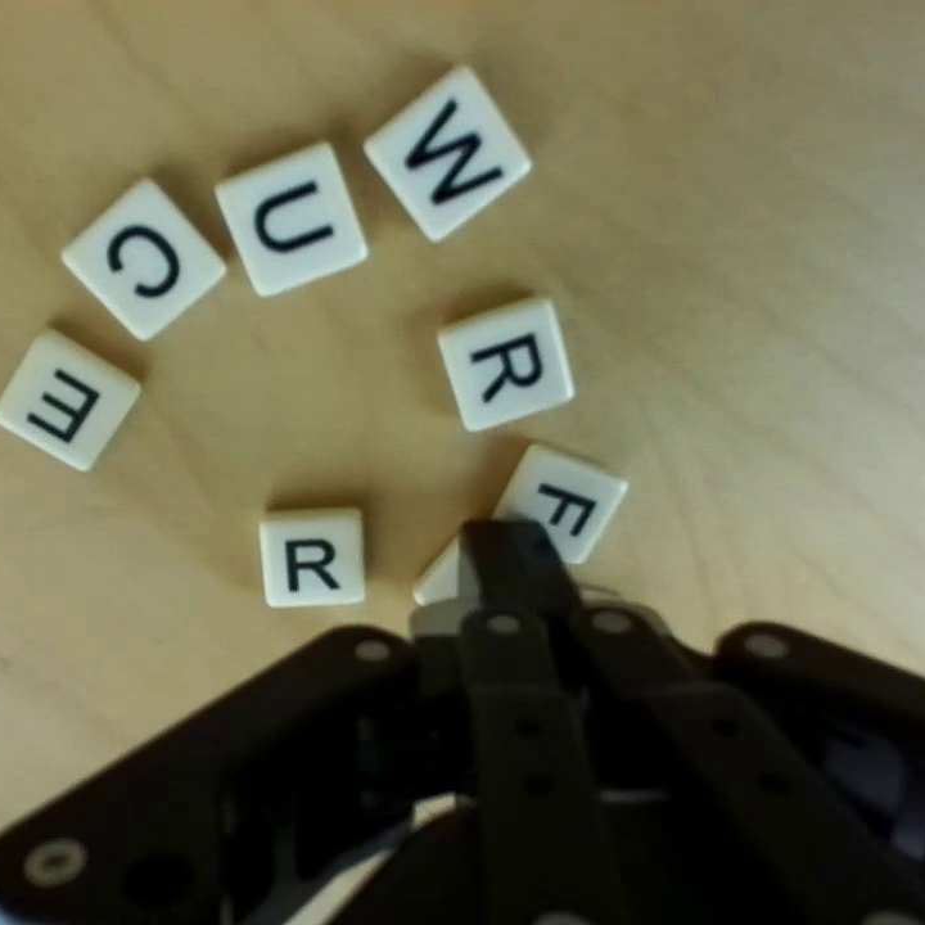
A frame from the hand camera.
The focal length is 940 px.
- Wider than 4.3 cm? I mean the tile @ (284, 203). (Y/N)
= N.
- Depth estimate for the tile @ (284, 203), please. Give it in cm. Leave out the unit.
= 14.2
